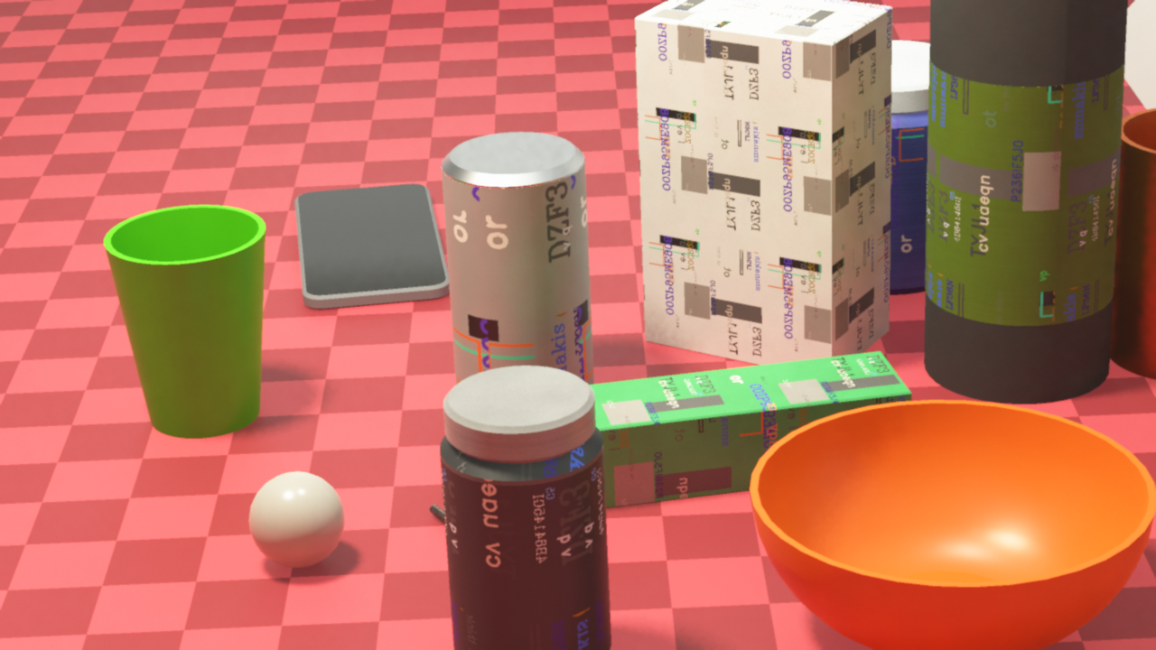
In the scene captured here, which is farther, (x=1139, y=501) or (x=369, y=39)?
(x=369, y=39)

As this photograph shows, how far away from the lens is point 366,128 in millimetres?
1543

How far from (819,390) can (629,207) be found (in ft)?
1.14

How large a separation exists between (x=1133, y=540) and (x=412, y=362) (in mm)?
429

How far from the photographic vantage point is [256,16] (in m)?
1.78

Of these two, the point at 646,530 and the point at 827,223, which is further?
the point at 827,223

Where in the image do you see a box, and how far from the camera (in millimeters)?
[765,176], 1151 millimeters

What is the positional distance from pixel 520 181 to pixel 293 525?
19.7cm

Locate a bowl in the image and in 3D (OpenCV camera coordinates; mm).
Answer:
[952, 524], at (154, 82, 1010)

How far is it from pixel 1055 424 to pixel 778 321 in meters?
0.21

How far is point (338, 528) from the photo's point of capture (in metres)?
1.02

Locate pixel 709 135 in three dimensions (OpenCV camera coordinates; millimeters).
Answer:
(62, -89, 1159)

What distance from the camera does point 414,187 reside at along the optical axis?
4.654 ft

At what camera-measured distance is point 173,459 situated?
112.5 centimetres

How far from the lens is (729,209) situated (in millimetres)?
1169

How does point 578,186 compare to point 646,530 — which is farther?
point 578,186

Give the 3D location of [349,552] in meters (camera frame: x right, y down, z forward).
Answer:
(-0.097, 0.096, 1.038)

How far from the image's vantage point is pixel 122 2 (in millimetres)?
1832

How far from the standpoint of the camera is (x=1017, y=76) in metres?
1.08
